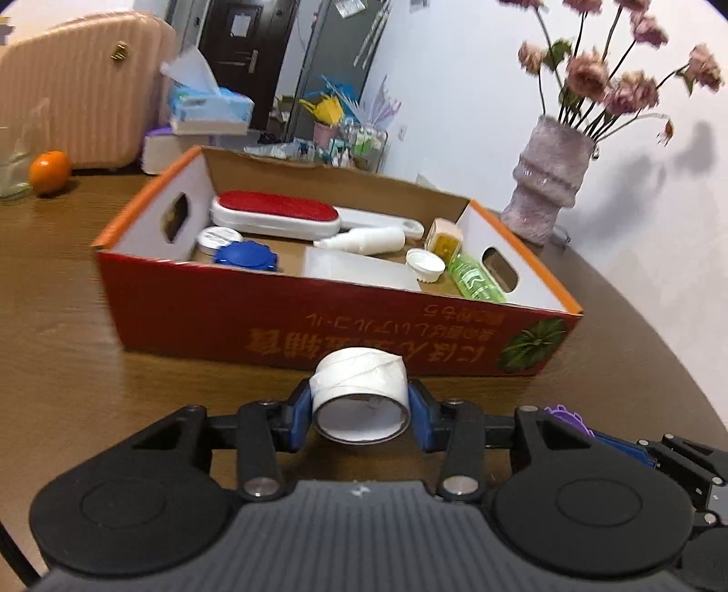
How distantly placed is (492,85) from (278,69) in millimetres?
3738

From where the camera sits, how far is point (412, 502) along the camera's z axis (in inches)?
2.16

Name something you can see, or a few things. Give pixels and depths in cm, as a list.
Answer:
- tissue box (209, 107): 34.3 cm
- blue cap (245, 257): 25.2 cm
- white tape roll (359, 387): 13.1 cm
- red-topped brush (277, 214): 30.6 cm
- red cardboard box (318, 319): 17.7 cm
- green bottle (475, 280): 30.8 cm

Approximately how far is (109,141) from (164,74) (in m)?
0.124

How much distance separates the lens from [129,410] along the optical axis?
0.477 feet

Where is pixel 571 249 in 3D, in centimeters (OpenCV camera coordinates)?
(48.4, -12.7, 67.5)

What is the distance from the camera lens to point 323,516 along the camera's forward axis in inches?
2.03

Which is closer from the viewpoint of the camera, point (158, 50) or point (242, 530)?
point (242, 530)

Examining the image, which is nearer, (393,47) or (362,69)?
(393,47)

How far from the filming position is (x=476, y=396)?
228mm

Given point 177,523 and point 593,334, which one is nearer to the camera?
point 177,523

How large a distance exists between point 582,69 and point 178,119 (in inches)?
20.56

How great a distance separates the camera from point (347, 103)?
6.974 ft

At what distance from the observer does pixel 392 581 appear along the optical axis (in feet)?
0.120

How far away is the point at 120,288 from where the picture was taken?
14.2 cm

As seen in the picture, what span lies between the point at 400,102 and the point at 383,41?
973mm

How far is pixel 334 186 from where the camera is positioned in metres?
0.355

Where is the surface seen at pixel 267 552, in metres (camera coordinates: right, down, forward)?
(-0.015, 0.039, 0.041)
